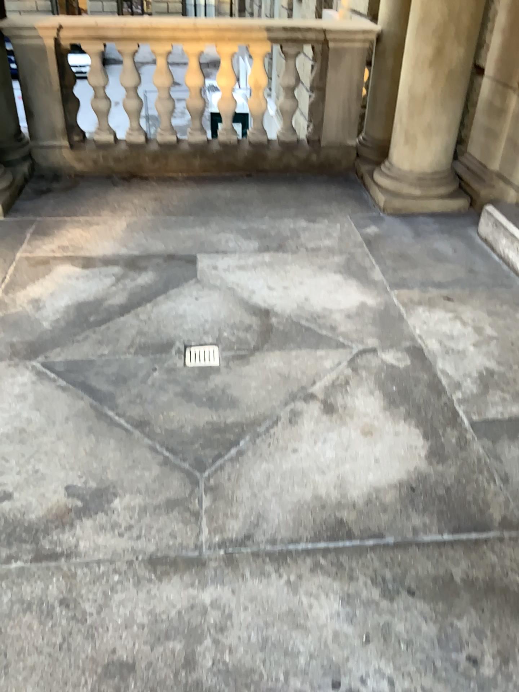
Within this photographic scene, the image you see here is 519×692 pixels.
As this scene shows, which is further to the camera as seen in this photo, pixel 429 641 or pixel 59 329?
pixel 59 329

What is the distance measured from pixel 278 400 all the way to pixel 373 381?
16.2 inches

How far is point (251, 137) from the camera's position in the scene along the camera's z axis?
4316 millimetres

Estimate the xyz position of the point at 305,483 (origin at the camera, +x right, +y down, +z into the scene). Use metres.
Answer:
(0.16, 0.48, 1.90)

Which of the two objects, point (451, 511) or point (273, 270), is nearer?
point (451, 511)

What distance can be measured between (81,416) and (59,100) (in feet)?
9.14

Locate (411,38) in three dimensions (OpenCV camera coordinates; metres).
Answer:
(0.90, -1.78, 3.40)

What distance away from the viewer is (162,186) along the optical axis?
13.7ft

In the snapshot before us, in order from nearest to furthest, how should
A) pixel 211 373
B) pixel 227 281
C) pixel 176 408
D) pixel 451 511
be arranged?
1. pixel 451 511
2. pixel 176 408
3. pixel 211 373
4. pixel 227 281

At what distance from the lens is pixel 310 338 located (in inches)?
102

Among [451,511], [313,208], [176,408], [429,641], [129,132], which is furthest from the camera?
[129,132]

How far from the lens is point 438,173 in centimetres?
379

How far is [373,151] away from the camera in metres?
4.25

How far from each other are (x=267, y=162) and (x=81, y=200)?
1.42 m

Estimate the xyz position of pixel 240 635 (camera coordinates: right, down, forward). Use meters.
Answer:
(-0.05, 0.76, 1.47)

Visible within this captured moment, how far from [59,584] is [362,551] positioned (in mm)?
855

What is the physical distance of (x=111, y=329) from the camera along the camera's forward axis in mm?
2613

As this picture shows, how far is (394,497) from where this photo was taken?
1.84 m

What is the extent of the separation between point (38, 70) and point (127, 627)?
12.1 feet

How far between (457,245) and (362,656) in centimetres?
263

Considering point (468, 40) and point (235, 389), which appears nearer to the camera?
point (235, 389)

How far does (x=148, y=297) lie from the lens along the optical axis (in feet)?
9.40

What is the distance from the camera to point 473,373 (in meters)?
2.40
